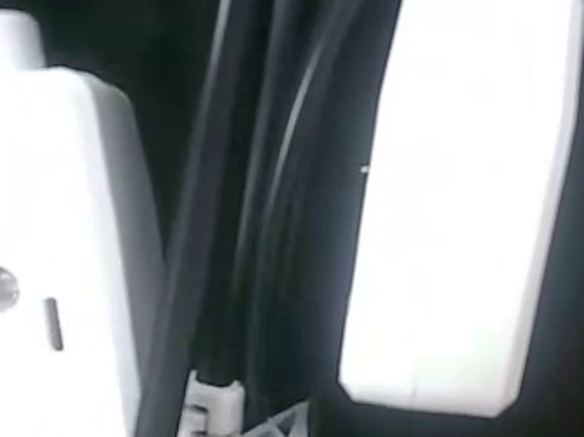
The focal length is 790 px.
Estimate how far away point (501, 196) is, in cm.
8.2
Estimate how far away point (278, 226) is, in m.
0.108
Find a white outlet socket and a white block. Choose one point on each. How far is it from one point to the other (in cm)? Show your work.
White outlet socket: at (6, 295), depth ≈ 9.4 cm
White block: at (456, 191), depth ≈ 8.2 cm
Gap across the image ≈ 5.4 cm
Depth gap = 9.4 - 8.2 = 1.2 cm
Straight-line distance = sqrt(gap across the image^2 + depth gap^2) = sqrt(5.4^2 + 1.2^2) = 5.5 cm
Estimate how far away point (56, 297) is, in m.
0.093
